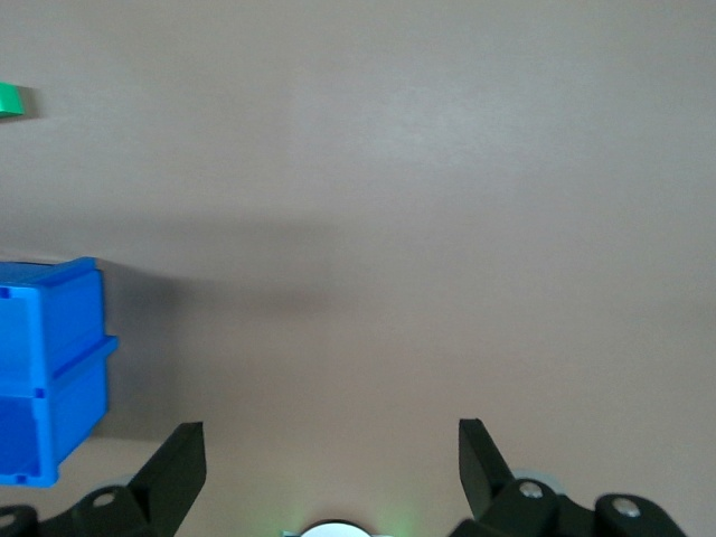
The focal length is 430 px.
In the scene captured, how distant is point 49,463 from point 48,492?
0.892 feet

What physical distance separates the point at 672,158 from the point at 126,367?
0.814m

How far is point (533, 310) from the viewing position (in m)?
0.612

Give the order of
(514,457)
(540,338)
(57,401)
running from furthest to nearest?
(514,457), (540,338), (57,401)

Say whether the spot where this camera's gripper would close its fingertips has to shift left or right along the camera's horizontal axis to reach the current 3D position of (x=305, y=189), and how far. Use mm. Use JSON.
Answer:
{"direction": "left", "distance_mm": 62}

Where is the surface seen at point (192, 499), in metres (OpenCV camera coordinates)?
(-0.054, 0.074, 0.138)

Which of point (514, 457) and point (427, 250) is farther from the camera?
point (514, 457)

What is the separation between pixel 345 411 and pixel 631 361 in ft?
1.404

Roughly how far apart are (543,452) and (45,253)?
79.0 cm

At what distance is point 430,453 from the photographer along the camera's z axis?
0.669 m

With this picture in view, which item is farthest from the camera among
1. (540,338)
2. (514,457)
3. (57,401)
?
(514,457)

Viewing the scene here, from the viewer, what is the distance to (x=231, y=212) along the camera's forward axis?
0.584m

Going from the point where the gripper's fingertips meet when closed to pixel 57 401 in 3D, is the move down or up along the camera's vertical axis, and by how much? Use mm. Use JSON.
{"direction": "down", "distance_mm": 95}

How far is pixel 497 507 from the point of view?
0.326 ft

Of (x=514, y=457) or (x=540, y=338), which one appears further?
(x=514, y=457)

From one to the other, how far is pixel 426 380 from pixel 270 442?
261 mm

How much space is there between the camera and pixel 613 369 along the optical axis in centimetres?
63.2

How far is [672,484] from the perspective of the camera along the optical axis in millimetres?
676

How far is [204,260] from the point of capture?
60.1 centimetres

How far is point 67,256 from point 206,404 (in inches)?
11.38

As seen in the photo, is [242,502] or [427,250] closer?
[427,250]

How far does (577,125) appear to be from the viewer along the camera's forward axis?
0.551m

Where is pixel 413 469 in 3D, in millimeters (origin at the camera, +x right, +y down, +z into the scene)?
(82, 313, 677)

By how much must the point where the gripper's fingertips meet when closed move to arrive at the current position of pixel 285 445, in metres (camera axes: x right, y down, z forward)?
(-0.106, 0.213, 0.506)

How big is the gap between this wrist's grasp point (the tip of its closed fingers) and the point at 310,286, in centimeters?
44.9

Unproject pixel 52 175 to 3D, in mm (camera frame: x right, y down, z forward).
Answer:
(-415, -128, 576)

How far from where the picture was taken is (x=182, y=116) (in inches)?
21.88
